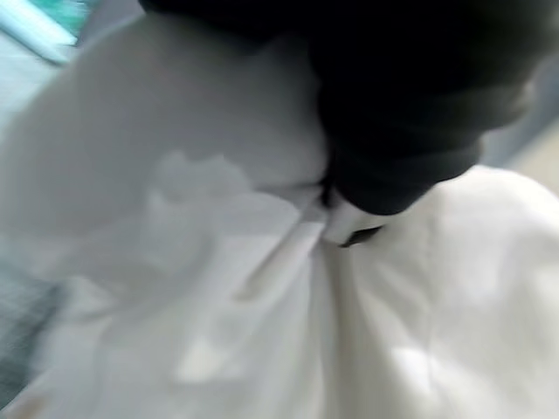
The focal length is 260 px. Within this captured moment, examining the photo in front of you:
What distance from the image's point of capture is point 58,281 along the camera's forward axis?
0.082 metres

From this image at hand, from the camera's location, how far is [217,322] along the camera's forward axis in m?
0.082

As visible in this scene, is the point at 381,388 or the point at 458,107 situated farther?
the point at 381,388

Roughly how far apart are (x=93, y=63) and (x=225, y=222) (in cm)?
6.2

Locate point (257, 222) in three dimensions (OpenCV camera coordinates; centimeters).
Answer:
(-1.0, 0.2, 8.8)

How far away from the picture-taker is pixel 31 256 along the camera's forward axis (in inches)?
3.10

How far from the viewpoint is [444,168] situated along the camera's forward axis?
0.080m

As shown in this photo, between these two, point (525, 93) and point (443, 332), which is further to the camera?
point (443, 332)

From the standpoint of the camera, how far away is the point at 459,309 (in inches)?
4.34

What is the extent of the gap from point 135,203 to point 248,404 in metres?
0.072

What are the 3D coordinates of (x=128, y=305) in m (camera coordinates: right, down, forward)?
(-0.049, 0.027, 0.082)

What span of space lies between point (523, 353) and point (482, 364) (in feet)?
0.056

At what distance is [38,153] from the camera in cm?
7.8

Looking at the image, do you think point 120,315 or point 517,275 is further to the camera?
point 517,275

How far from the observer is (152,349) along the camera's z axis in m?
0.076

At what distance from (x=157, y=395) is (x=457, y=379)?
102mm

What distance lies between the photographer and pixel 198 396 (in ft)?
0.256

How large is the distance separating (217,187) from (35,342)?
0.070 meters

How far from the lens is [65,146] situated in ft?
0.260

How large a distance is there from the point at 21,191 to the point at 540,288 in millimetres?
190

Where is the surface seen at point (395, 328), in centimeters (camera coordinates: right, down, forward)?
(4.1, 4.3, 10.1)
